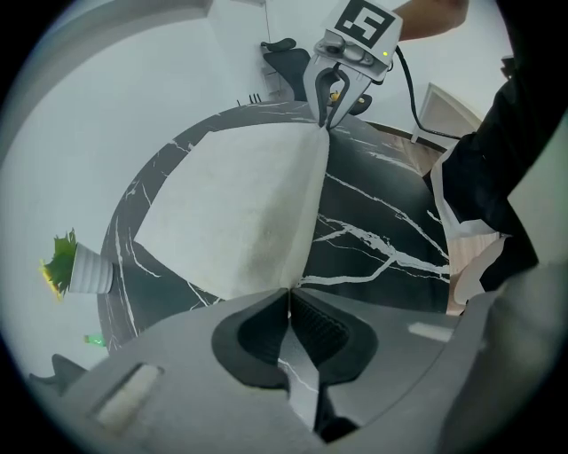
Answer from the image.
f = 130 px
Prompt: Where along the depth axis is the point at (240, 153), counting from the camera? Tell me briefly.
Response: The camera is separated from the point at (240, 153) by 207 mm.

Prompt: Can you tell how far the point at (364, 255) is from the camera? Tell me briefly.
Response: The distance between the lens and the point at (364, 255) is 114 mm.

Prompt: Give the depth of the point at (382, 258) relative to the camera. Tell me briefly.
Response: The range from the camera to the point at (382, 258) is 110 mm.

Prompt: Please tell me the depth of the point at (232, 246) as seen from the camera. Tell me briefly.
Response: The camera is separated from the point at (232, 246) by 145 mm.

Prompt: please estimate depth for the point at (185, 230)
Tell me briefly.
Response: The range from the camera to the point at (185, 230) is 161 mm.

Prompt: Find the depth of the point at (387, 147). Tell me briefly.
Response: The depth of the point at (387, 147) is 168 mm.

